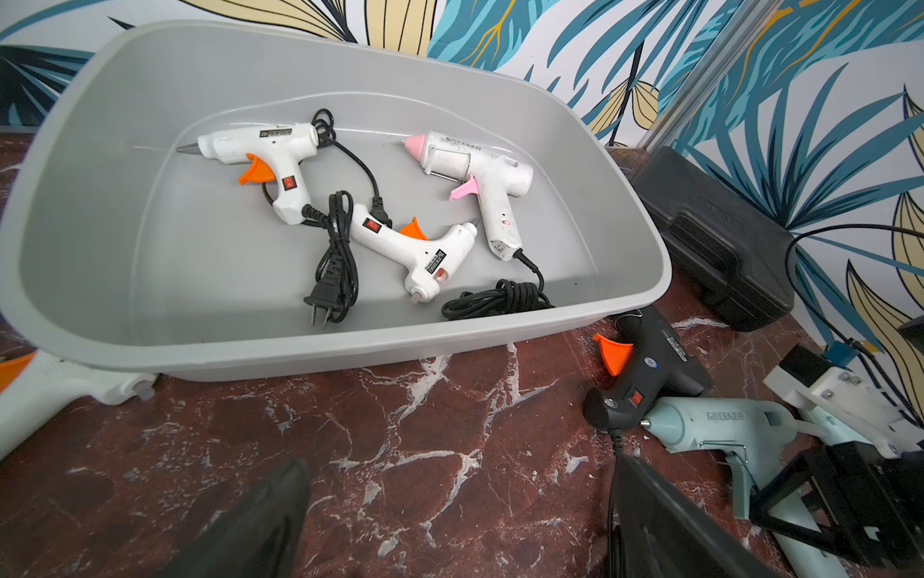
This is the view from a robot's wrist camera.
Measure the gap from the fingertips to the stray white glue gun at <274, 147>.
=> 31.7 centimetres.
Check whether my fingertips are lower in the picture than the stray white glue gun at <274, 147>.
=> Yes.
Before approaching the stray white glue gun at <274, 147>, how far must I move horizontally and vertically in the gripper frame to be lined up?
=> 17.2 centimetres to the left and 6.1 centimetres up.
